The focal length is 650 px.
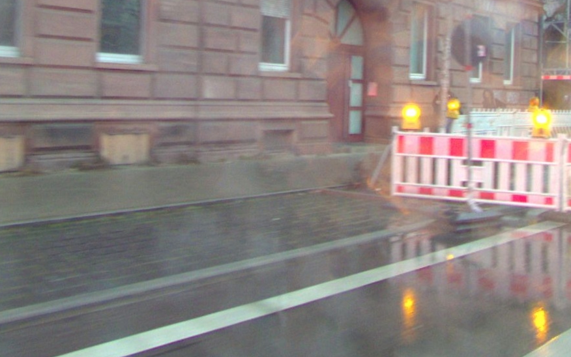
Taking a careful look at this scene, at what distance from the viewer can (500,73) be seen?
66.0 ft

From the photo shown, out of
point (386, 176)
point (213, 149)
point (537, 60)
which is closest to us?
point (386, 176)

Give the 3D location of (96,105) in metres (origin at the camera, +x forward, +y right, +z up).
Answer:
(9.92, -2.99, 1.09)

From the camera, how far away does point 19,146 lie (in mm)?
8998

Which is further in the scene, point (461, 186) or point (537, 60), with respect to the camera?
point (537, 60)

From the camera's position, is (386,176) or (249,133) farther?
(249,133)

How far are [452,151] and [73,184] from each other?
525 cm

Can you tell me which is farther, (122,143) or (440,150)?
(122,143)

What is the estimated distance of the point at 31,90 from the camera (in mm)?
9060

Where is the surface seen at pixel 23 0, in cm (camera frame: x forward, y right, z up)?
(900, -389, 253)

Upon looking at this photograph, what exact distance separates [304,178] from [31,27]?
4.74 meters

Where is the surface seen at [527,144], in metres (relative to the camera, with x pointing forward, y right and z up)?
(9.24, 3.20, 0.47)

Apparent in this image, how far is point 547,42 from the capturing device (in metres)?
22.7

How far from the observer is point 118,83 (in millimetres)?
10179

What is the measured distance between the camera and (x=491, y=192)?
9410 millimetres

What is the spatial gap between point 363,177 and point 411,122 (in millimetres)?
6693

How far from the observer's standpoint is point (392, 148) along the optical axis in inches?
390

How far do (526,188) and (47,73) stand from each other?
6998 millimetres

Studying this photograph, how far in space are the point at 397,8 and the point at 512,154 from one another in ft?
23.4

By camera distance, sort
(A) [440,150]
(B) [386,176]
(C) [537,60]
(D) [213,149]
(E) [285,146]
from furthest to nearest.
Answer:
(C) [537,60]
(E) [285,146]
(D) [213,149]
(B) [386,176]
(A) [440,150]

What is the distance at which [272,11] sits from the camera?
12.8 meters

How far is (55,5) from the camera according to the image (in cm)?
918

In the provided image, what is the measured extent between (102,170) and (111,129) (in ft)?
2.88
